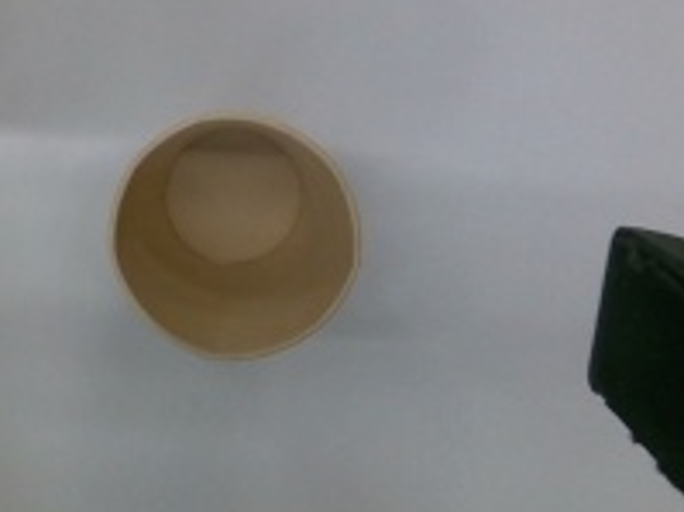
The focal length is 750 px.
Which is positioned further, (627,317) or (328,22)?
(328,22)

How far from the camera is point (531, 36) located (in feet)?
0.954

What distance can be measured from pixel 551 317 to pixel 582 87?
0.091 metres

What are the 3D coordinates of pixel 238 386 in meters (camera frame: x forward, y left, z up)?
(0.309, 0.043, -0.054)

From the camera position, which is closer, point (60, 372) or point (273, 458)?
point (60, 372)

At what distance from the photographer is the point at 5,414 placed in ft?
0.976

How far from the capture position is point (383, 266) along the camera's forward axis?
0.999 ft

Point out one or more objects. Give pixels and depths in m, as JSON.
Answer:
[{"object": "cup", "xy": [238, 235], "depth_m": 0.289}]

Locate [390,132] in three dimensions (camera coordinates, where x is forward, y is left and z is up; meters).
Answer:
(0.292, -0.017, 0.048)

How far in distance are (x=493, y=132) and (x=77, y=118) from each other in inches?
6.28

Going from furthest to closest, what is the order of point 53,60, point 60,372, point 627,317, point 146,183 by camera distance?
point 60,372 > point 53,60 > point 146,183 > point 627,317

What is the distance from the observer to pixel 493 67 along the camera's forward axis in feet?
0.957

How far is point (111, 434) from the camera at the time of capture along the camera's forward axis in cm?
30.6

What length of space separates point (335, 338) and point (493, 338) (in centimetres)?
6.3

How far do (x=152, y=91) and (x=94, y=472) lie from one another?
0.162 metres

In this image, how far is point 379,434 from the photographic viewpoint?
1.056 feet

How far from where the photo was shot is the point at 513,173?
303mm

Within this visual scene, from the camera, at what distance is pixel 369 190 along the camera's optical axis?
0.972 feet
